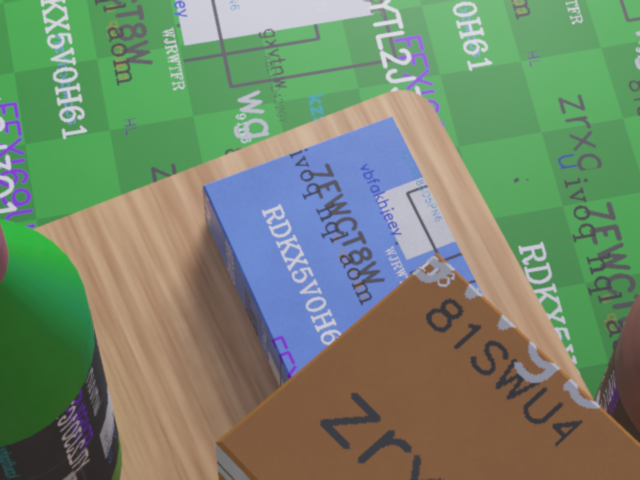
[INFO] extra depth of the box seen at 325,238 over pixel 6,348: 0.140 meters.
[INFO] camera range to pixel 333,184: 0.661 meters.
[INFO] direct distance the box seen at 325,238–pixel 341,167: 0.028 meters.
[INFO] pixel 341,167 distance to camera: 0.664 meters.
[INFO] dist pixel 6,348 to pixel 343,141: 0.193 meters.
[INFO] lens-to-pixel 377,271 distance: 0.646 meters.
